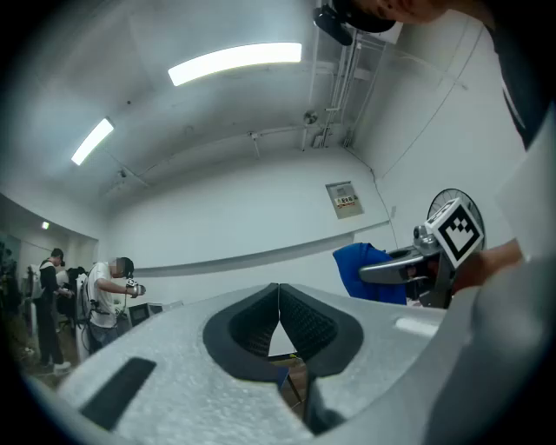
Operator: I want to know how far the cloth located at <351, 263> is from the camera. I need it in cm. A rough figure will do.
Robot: 20 cm.
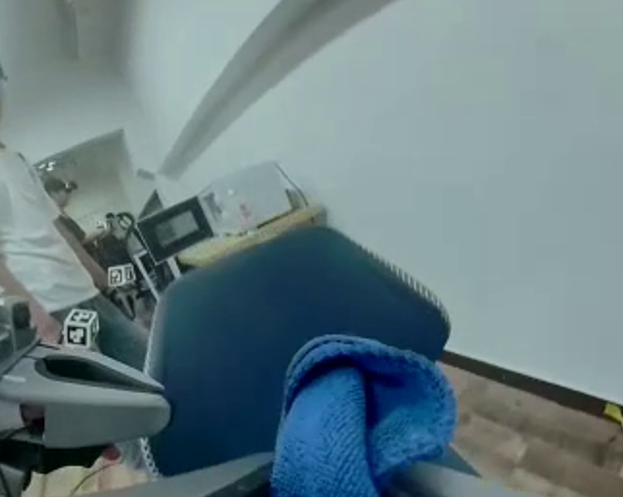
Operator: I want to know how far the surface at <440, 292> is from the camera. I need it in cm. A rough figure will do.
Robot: 105 cm.
